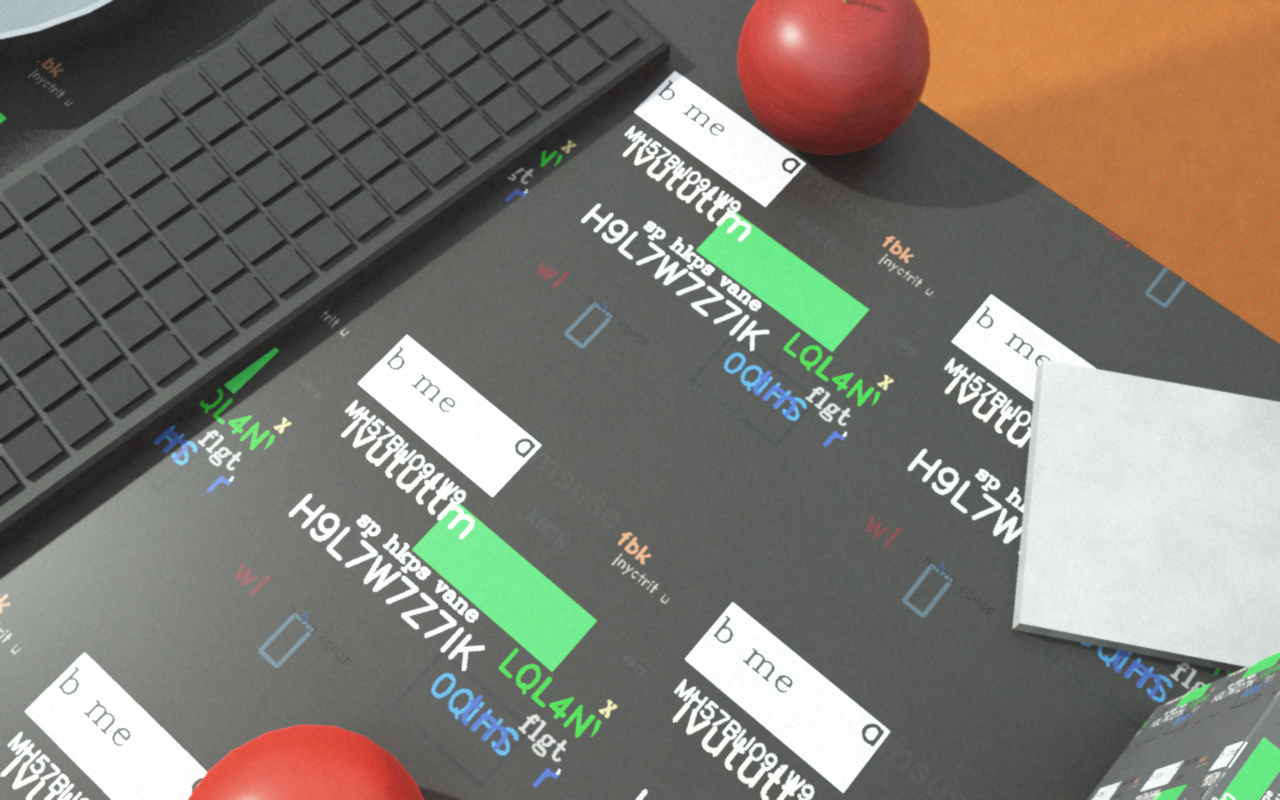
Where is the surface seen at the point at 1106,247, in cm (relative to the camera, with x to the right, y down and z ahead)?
(19.2, -6.3, 55.0)

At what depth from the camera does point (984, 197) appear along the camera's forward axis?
1.833 ft

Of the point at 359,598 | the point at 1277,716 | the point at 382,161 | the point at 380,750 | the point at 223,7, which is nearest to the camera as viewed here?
the point at 1277,716

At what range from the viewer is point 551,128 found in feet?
1.820

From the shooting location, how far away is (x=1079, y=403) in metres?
0.513

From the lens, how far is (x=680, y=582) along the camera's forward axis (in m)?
0.495

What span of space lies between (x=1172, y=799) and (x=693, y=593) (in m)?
0.182

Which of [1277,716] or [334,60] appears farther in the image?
[334,60]

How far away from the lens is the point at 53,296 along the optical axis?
20.43 inches

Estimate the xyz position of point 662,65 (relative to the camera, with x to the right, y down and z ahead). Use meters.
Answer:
(0.010, -0.146, 0.583)

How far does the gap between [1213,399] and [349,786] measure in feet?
1.143

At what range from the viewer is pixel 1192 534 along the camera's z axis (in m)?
0.493

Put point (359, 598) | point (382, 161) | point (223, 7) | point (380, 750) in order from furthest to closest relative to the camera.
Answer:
1. point (223, 7)
2. point (382, 161)
3. point (359, 598)
4. point (380, 750)

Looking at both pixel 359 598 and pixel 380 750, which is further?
pixel 359 598

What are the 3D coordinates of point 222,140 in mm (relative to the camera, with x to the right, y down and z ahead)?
(-171, -106, 546)

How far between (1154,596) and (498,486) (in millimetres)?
245

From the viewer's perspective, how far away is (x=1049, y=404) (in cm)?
51.3

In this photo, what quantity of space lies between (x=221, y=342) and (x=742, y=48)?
0.235 metres

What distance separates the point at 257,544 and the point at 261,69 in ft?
0.672

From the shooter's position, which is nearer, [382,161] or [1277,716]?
[1277,716]

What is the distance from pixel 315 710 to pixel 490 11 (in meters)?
0.298

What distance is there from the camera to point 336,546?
1.638 ft

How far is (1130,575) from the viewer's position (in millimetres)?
487
